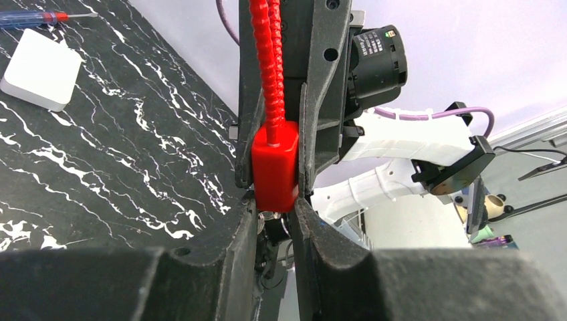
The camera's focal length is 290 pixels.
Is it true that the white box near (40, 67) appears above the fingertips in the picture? Yes.
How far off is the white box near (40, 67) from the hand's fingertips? Estimated at 42.0 cm.
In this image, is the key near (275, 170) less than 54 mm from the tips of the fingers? yes
